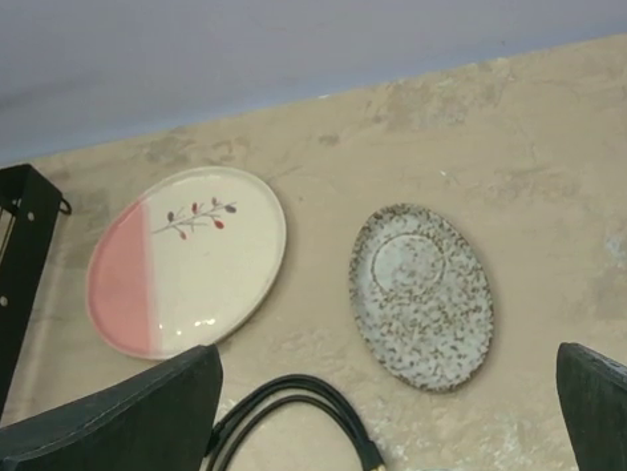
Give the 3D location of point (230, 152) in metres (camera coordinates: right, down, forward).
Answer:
(-0.091, -0.093, 0.661)

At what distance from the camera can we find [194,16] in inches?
23.48

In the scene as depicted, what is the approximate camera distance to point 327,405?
47.0 cm

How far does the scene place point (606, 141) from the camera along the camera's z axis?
1.672 ft

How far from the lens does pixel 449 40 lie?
0.60m

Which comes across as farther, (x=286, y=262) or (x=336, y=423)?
(x=286, y=262)

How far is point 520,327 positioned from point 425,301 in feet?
0.27

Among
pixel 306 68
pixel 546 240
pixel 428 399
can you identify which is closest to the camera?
pixel 428 399

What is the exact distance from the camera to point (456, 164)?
553mm

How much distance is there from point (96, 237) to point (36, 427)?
59.8cm

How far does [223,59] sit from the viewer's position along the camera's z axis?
64.1cm

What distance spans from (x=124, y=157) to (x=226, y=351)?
0.30m

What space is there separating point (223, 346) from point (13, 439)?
45.6 cm

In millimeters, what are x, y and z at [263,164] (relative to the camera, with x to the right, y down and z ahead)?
(-52, -77, 635)

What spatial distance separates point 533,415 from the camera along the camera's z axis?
1.363ft

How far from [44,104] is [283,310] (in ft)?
1.32

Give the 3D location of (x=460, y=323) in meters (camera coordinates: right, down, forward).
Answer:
(0.120, 0.072, 0.463)

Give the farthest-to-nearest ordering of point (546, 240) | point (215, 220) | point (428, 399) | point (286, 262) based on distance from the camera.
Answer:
point (215, 220) → point (286, 262) → point (546, 240) → point (428, 399)

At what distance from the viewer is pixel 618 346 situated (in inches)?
16.43

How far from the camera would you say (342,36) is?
607 mm

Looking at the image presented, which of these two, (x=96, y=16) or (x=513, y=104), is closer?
(x=513, y=104)

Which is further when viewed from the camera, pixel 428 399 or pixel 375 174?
pixel 375 174

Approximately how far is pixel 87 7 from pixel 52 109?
0.17 metres
